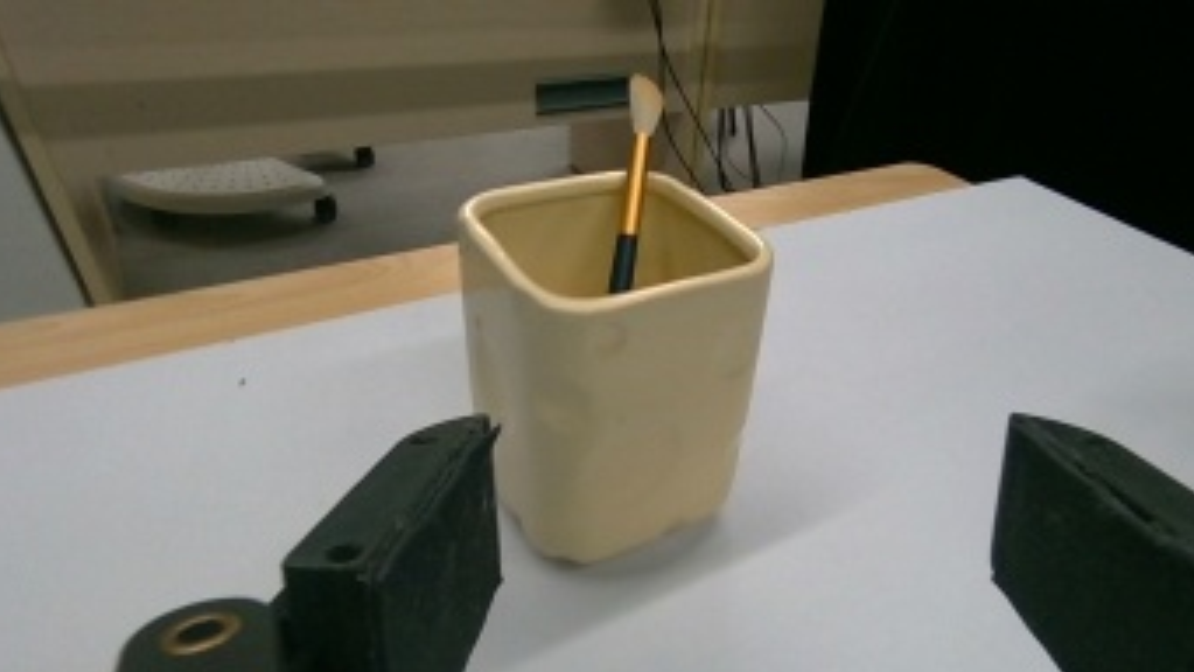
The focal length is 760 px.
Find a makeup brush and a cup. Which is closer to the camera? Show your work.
Makeup brush: at (625, 260), depth ~ 26.3 cm
Cup: at (611, 376), depth ~ 21.3 cm
Compare the depths: 21.3 < 26.3
Closer: cup
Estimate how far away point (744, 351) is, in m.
0.240
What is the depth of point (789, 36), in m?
1.681
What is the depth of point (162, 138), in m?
1.172
